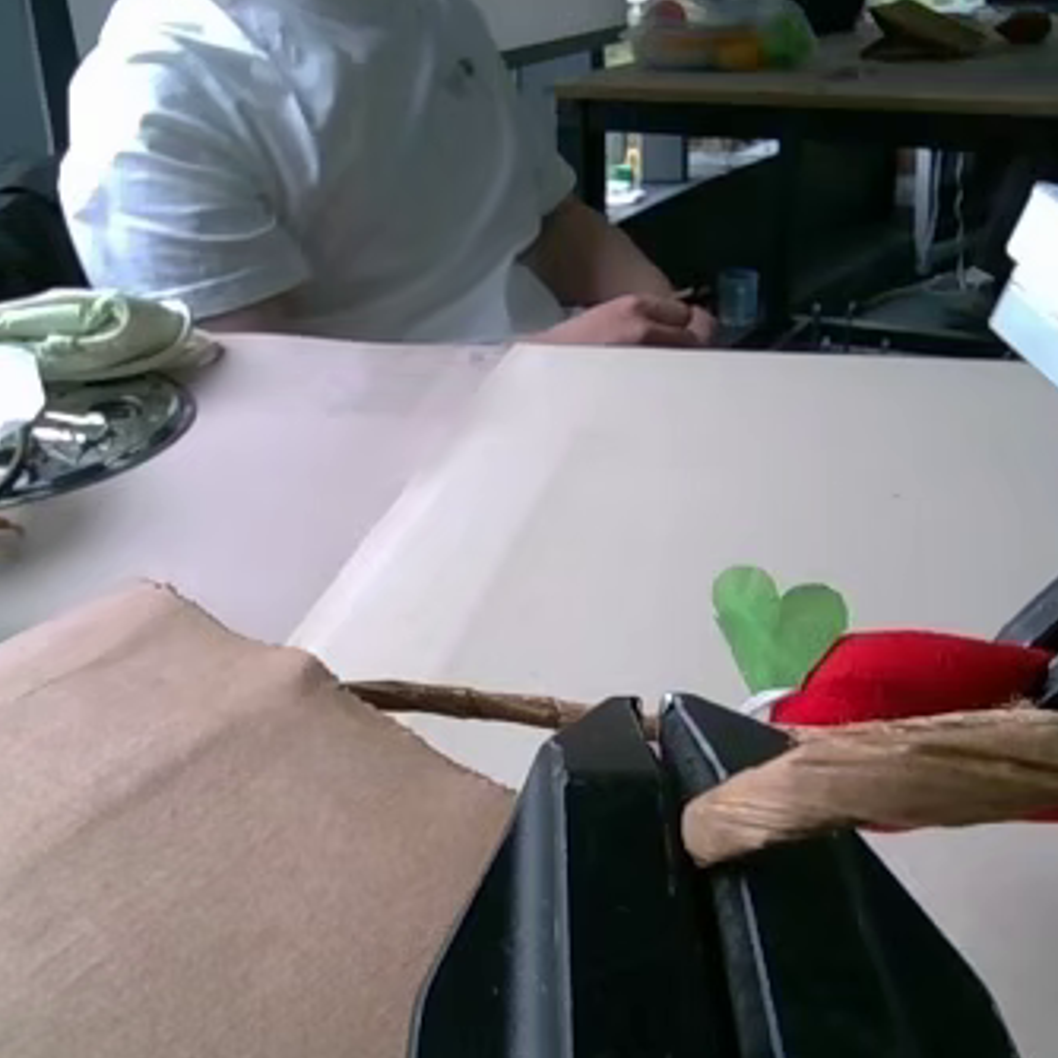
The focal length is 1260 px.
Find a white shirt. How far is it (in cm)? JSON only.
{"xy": [312, 140], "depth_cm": 87.6}
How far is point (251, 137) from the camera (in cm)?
86.8
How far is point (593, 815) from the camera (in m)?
0.073
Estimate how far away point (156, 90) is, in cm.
83.7
